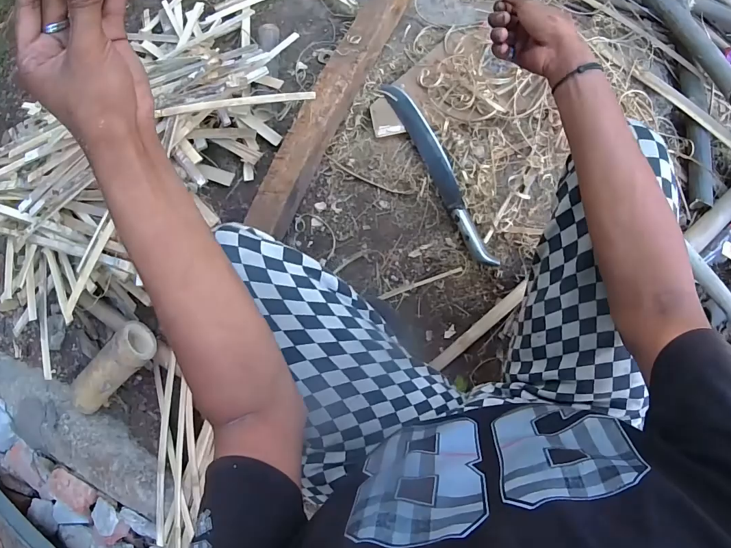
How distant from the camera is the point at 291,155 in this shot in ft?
2.388

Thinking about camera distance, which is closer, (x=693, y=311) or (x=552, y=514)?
(x=552, y=514)

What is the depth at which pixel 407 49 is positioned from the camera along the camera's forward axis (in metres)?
0.769

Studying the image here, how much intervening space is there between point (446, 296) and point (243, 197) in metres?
0.427

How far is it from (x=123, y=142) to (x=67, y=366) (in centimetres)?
88.2

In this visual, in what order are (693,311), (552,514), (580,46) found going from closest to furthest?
(552,514) → (693,311) → (580,46)

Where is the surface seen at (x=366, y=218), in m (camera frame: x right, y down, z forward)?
(0.001, -0.099, 0.754)

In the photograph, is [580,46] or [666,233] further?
[580,46]

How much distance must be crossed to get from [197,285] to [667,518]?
1.056ft

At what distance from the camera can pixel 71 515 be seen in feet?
2.206

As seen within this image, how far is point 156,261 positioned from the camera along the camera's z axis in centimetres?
25.7

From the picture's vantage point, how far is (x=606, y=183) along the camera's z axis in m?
0.320

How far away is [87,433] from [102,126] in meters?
0.798

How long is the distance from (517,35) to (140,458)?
94.6 centimetres

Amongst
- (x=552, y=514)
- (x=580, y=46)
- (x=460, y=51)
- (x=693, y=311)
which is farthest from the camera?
(x=460, y=51)

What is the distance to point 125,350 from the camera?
66.7cm

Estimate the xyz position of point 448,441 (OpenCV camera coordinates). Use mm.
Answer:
(70, 148, 344)

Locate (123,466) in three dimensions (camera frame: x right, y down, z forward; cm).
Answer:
(-49.4, 38.3, 67.8)

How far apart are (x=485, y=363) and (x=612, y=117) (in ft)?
1.563

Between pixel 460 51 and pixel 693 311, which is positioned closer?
pixel 693 311

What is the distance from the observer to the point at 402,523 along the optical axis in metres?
0.239

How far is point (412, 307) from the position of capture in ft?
2.388

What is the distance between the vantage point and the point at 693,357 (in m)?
0.223
